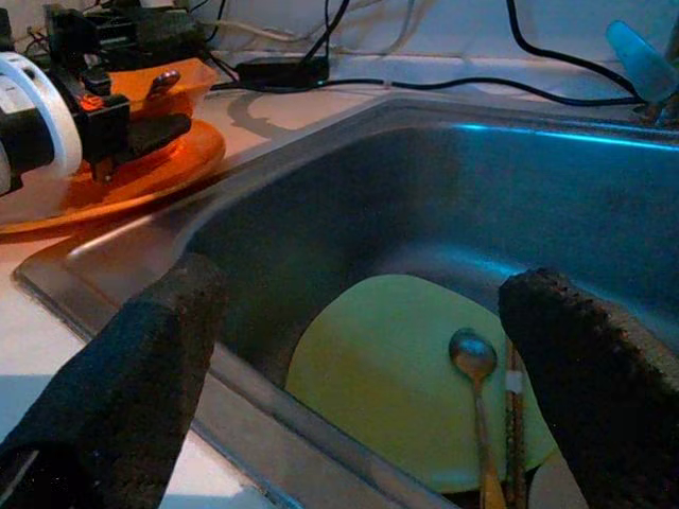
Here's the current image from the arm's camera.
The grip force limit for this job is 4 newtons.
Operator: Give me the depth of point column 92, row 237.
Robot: 27.3 cm
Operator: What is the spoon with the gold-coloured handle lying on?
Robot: It is lying on a yellow-green plate.
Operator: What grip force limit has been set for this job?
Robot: The grip force limit is 4 newtons.
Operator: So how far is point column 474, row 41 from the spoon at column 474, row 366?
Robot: 36.0 cm
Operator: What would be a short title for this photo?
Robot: Dirty dishes in a metal sink
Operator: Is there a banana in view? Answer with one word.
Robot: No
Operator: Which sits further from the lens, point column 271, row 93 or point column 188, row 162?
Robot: point column 271, row 93
